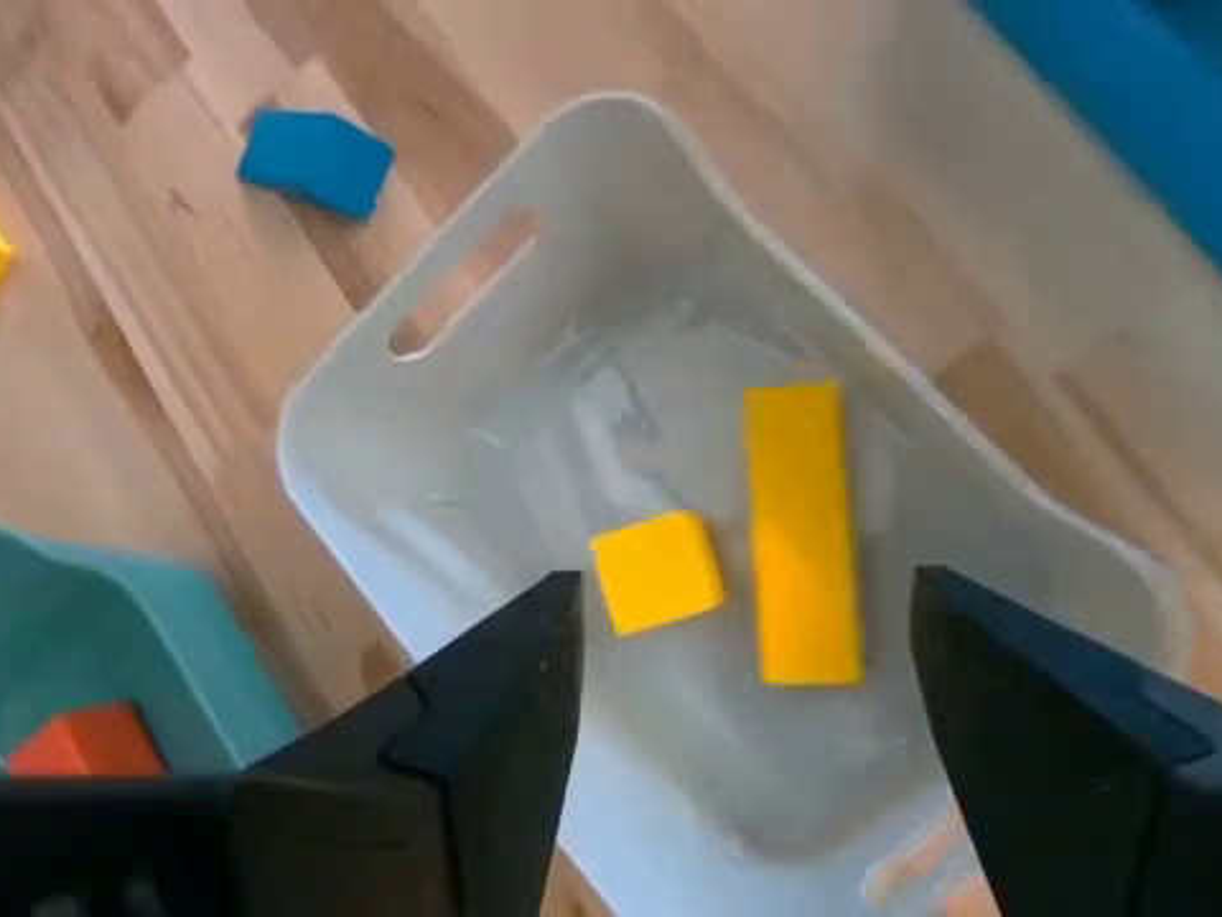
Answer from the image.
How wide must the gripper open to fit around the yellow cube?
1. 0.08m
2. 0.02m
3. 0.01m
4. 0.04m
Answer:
4. 0.04m
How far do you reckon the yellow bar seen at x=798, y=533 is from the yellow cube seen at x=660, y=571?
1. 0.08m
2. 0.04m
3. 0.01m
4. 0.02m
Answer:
2. 0.04m
